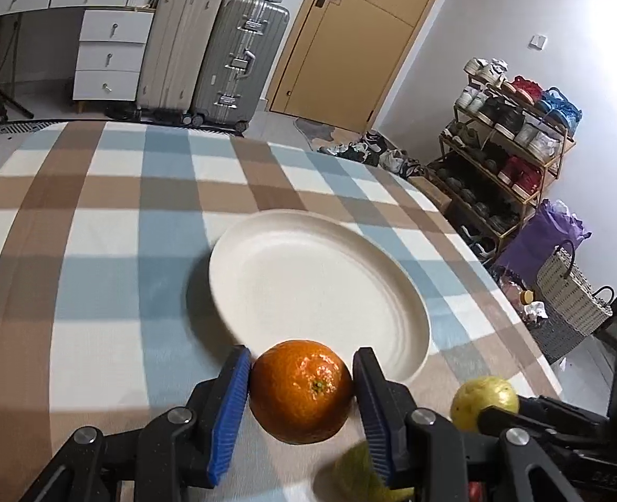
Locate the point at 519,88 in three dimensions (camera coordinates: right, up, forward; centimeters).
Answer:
(125.3, 99.0, 144.3)

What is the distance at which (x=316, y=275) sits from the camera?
0.35 m

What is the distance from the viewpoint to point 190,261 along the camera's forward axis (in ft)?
1.01

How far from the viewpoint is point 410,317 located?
1.132ft

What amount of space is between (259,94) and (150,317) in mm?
1930

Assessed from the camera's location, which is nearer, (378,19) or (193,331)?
(193,331)

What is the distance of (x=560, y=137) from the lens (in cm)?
135.3

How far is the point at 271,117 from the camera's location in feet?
8.30

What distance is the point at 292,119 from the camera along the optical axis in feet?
8.72

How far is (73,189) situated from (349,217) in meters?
0.40

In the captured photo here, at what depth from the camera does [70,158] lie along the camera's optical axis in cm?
35.3

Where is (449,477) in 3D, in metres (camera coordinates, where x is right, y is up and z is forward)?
(0.029, -0.045, 0.049)

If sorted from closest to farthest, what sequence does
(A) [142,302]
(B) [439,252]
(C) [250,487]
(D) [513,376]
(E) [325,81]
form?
(C) [250,487] < (A) [142,302] < (D) [513,376] < (B) [439,252] < (E) [325,81]

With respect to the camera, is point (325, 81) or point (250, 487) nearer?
point (250, 487)

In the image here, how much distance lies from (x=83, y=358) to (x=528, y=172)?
1.98 m

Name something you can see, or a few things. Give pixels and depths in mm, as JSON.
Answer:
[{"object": "empty cream plate", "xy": [310, 278], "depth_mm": 349}]

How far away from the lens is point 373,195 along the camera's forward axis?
603 mm

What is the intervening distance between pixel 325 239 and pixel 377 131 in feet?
9.66
